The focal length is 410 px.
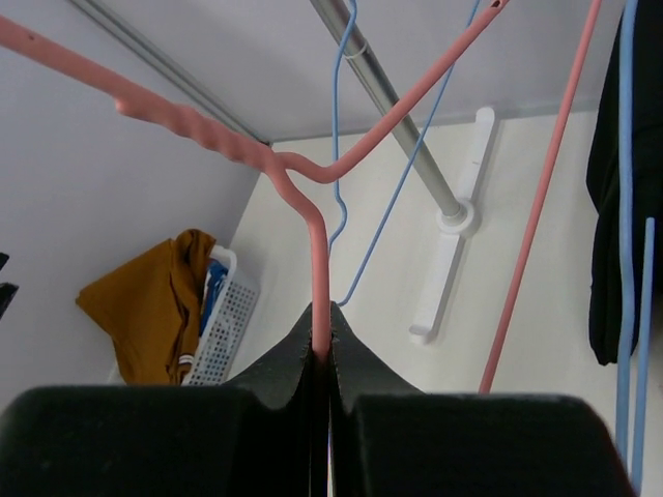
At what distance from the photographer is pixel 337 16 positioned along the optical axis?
0.952 ft

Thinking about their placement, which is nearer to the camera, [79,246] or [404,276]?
[404,276]

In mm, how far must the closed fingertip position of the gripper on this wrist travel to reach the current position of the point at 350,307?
500

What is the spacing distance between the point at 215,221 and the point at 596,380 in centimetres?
79.2

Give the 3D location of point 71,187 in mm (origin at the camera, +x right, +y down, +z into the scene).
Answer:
(-470, -116, 728)

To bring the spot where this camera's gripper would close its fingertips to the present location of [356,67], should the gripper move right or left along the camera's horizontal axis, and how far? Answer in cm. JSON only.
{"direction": "right", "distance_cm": 2.5}

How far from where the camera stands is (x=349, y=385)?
0.077 meters

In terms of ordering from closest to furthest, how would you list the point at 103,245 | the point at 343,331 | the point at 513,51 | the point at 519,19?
the point at 343,331, the point at 519,19, the point at 513,51, the point at 103,245

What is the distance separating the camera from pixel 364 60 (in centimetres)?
32.6

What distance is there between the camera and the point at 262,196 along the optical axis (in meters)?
0.907

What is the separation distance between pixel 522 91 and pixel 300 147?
46.6 cm

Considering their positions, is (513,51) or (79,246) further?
(79,246)

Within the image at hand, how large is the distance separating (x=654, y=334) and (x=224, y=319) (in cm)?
59.0

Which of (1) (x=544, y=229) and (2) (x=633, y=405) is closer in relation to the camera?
(2) (x=633, y=405)

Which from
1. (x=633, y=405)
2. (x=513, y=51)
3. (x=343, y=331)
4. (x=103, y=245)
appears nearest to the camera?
(x=343, y=331)

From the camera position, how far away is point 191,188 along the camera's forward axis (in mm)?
899

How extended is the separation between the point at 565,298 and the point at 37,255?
81.7 centimetres

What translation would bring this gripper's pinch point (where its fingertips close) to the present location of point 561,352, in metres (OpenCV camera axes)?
(0.260, 0.092, 0.298)

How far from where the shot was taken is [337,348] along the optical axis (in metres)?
0.100

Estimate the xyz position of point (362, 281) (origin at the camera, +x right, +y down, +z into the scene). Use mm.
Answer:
(49, 47, 650)

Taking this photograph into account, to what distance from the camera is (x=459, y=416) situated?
33mm

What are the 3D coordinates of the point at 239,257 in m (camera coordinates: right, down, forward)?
(-0.195, 0.011, 0.868)

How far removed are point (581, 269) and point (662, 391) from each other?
14.3 cm

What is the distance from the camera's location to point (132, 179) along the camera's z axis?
2.636ft

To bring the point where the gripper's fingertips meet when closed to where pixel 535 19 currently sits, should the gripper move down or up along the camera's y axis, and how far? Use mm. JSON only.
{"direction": "up", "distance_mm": 293}

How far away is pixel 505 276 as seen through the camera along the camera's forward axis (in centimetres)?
51.8

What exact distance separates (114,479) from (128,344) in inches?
32.18
